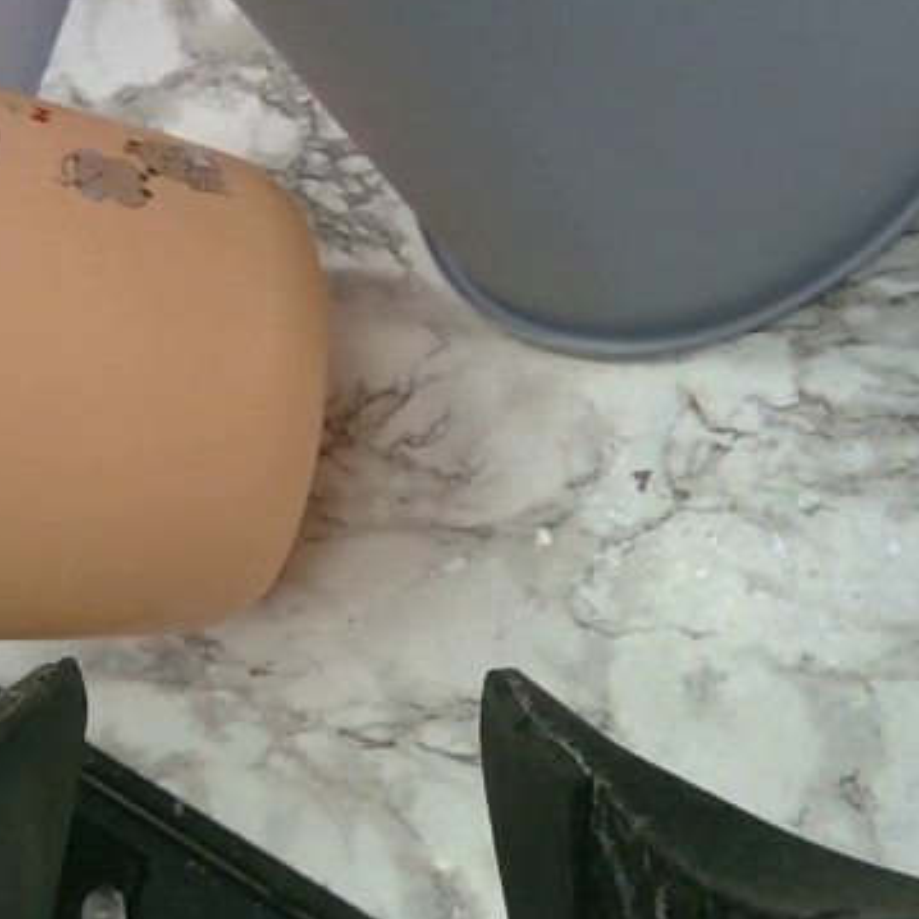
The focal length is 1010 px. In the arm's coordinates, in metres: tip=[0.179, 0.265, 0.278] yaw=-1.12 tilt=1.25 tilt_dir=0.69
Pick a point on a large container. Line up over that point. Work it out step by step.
Large container: at (8, 334)
Where the gripper would land: (734, 799)
Gap right in the image ≈ -0.150 m
Gap up in the image ≈ 0.140 m
Image right, in the arm's axes = (cos(yaw), sin(yaw)) = (cos(-1.12), sin(-1.12)) = (0.436, -0.900)
Image up, in the arm's axes = (-sin(yaw), cos(yaw)) = (0.900, 0.436)
Move = gap right · image right + gap up · image up = -0.150 · (0.436, -0.900) + 0.140 · (0.900, 0.436) = (0.061, 0.196) m
Target = tip + move = (0.179, 0.265) + (0.061, 0.196) = (0.240, 0.461) m
Distance to move = √(0.061² + 0.196²) = 0.205 m
Already lined up (within 0.02 m)? 0.205 ≥ 0.02, so no
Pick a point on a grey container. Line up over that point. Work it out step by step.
Grey container: at (646, 147)
Where the gripper would land: (734, 799)
Gap right in the image ≈ 0.028 m, after correcting for the viewing angle (in raw pixels, the point is left of the landing spot)
Gap up in the image ≈ 0.186 m
Image right, in the arm's axes = (cos(yaw), sin(yaw)) = (cos(-1.12), sin(-1.12)) = (0.436, -0.900)
Image up, in the arm's axes = (-sin(yaw), cos(yaw)) = (0.900, 0.436)
Move = gap right · image right + gap up · image up = 0.028 · (0.436, -0.900) + 0.186 · (0.900, 0.436) = (0.180, 0.056) m
Target = tip + move = (0.179, 0.265) + (0.180, 0.056) = (0.359, 0.321) m
Distance to move = √(0.180² + 0.056²) = 0.189 m
Already lined up (within 0.02 m)? 0.189 ≥ 0.02, so no
